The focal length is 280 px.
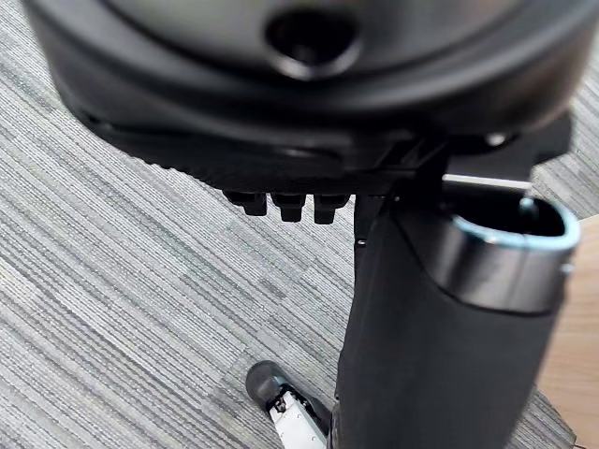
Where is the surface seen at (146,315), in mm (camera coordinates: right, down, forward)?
(-276, 128, 469)

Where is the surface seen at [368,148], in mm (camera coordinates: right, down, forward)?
(10, -16, 49)

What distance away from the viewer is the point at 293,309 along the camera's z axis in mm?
505

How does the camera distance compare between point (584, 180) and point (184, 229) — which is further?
point (584, 180)

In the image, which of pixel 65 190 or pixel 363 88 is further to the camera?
pixel 65 190

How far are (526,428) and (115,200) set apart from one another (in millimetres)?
879

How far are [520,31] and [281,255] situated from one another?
1.629 ft

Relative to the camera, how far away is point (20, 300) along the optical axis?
440 mm

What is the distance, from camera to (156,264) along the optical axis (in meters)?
0.487

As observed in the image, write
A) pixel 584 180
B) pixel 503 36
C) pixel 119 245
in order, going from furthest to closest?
pixel 584 180, pixel 119 245, pixel 503 36

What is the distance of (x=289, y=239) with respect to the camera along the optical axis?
0.531 m

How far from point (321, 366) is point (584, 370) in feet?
1.276

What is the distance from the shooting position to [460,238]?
4.1 cm

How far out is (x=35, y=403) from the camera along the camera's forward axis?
416mm

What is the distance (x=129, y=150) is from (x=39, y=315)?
22.43 inches

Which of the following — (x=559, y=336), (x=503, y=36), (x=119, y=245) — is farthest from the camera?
(x=119, y=245)

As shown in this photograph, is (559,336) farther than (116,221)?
No

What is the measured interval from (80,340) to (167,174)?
0.310m

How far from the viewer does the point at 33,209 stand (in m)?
0.469

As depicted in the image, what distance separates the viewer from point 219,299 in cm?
48.9

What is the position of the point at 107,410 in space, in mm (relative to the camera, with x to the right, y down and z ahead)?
(-319, 268, 434)

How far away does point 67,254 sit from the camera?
0.467 meters

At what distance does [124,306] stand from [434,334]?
0.545m
